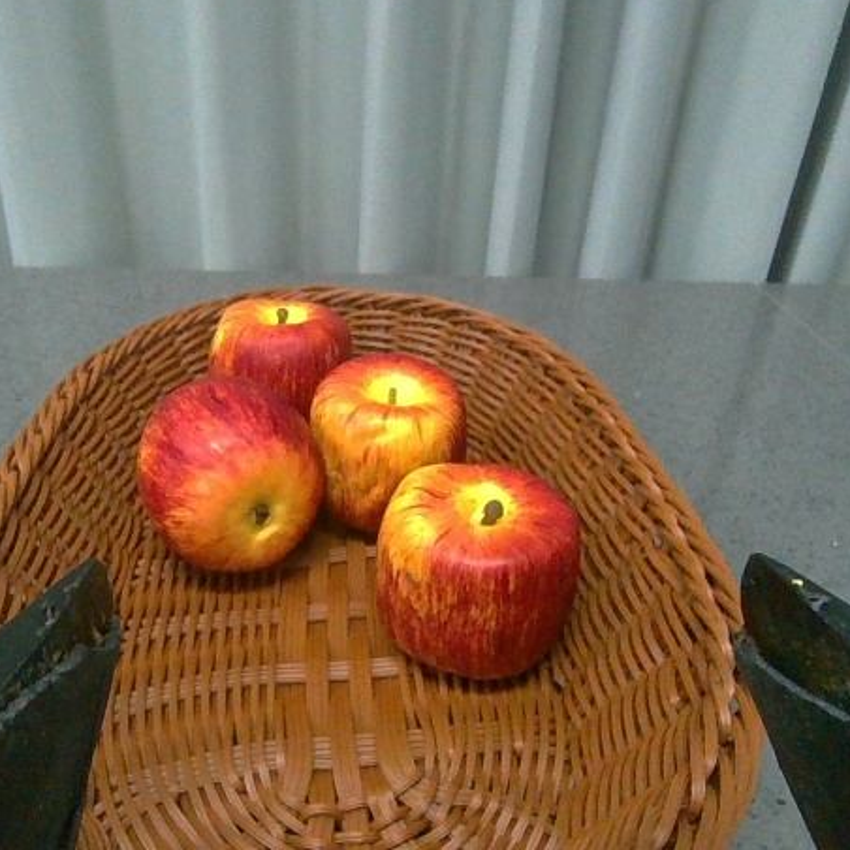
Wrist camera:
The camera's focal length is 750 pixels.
Looking at the image, how far left or right of the fingertips is the basket at (290,719), in centimeters? Reply in plain English. 2.7 centimetres to the left to line up with the basket at (290,719).
Figure out if the end effector must move up or down in its own image frame to point at the basket at (290,719). Answer in a sentence. Shift down, then it points at the basket at (290,719).
How far is it, along the gripper's heading, from the fingertips to the basket at (290,719), in centimeters? Tell me briefly. 8.6 centimetres from the fingertips.
